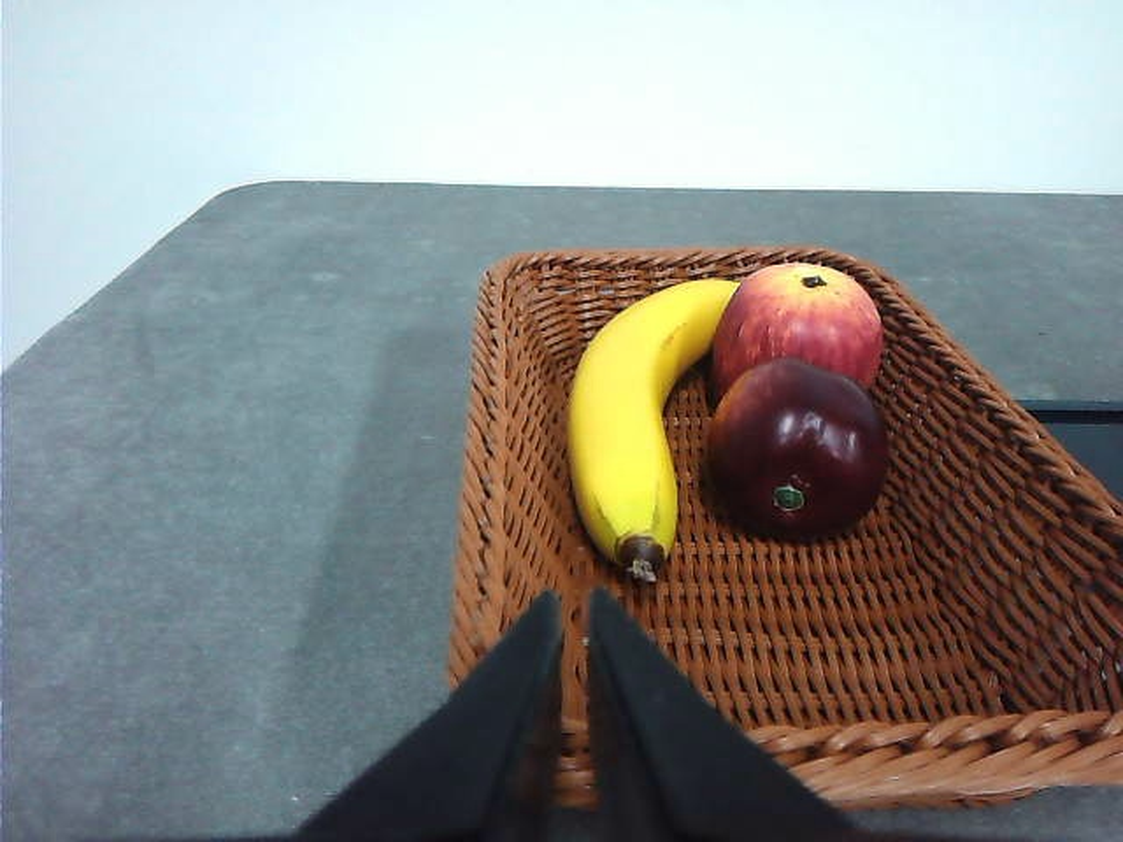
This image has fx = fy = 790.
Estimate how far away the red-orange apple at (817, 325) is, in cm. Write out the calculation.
True span ≈ 6.9 cm
Edges: (716, 330), (881, 322)
Span in the image = √((881 - 716)² + (330 - 322)²) = 165 px
Distance = focal length · true span / span in the image = 790 · 6.9 / 165 = 33.0 cm
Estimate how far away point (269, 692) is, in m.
0.25
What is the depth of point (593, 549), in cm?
30.4
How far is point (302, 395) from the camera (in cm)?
40.7
